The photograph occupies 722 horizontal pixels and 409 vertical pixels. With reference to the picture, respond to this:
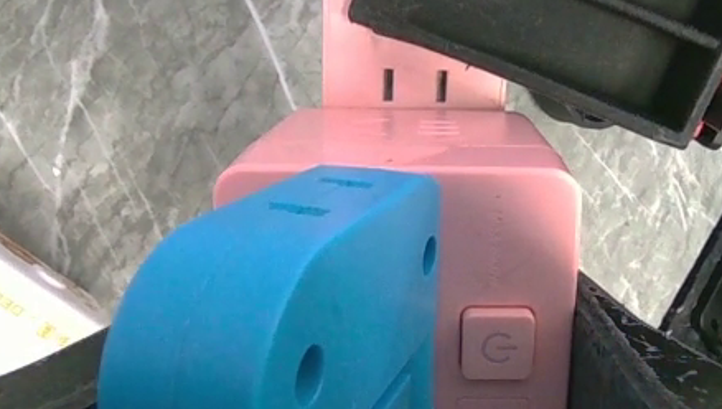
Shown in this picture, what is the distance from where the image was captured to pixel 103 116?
286 mm

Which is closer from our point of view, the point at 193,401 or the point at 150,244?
the point at 193,401

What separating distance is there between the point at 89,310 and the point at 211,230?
0.582 feet

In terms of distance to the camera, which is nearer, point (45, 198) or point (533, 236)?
point (533, 236)

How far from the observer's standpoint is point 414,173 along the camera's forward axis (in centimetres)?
10.4

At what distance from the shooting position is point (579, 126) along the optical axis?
40.7 centimetres

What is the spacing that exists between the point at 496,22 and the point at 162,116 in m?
0.178

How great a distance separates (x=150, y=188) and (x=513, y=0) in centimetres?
18.9

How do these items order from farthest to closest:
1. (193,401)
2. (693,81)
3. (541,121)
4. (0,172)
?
(541,121) → (0,172) → (693,81) → (193,401)

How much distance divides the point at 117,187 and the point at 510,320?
21.4 cm

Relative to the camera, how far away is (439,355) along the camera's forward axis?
116 mm

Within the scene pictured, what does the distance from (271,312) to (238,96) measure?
0.254 m

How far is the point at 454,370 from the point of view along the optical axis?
11.7 cm

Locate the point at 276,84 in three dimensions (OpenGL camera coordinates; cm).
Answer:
(-3.6, 5.3, -31.8)

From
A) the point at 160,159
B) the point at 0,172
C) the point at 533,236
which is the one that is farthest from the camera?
the point at 160,159

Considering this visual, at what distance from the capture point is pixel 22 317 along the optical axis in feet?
0.731

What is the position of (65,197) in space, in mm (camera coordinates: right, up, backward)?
(-111, 3, -282)

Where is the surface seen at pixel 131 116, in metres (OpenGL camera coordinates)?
(-0.090, 0.035, -0.291)

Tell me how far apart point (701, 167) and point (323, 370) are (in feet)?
1.503

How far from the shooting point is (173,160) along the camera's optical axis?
0.300 m

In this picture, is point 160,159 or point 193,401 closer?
point 193,401

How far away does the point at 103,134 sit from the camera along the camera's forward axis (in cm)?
28.7

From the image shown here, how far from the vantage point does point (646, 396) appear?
7.8 cm
